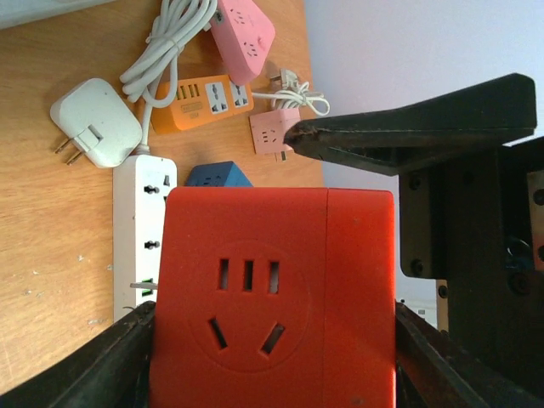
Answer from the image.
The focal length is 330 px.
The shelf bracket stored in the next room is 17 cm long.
Q: Find out if the spot at pixel 479,240 is farther than 9 inches from the camera
Write 1 for yes and 0 for no.
A: 0
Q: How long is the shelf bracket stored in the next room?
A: The shelf bracket is 17 cm long.
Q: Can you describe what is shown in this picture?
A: A black gripper is close to a red cube-shaped socket, with several colourful power outlets, a white plug adapter and cables on a wooden table behind it.
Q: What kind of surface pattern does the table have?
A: The table has a brown wood-grain pattern.
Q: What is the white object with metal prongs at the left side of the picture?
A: A power adapter
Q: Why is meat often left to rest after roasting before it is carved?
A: Resting lets the meat hold on to more of its juices when it is cut.
